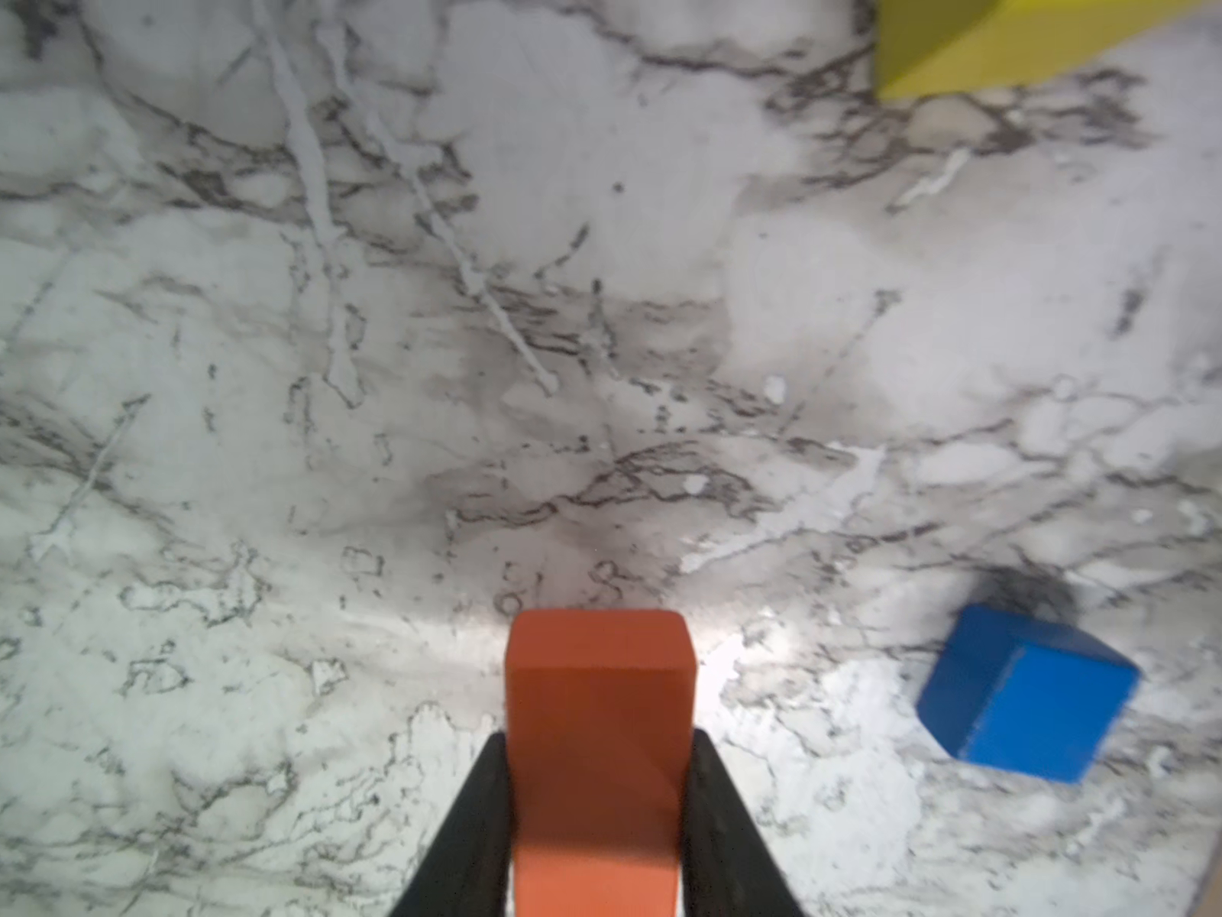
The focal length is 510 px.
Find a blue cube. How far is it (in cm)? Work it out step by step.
Location: (1026, 692)
Edge pixels: (990, 766), (1061, 624)
Size in the image = √((1061 − 990)² + (766 − 624)²) = 159 px
True size ≈ 3.3 cm
Distance = focal length × true size ÷ size in the image = 510 × 3.3 ÷ 159 = 10.6 cm
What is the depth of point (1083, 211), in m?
0.096
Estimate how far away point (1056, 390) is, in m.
0.105
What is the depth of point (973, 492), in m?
0.110
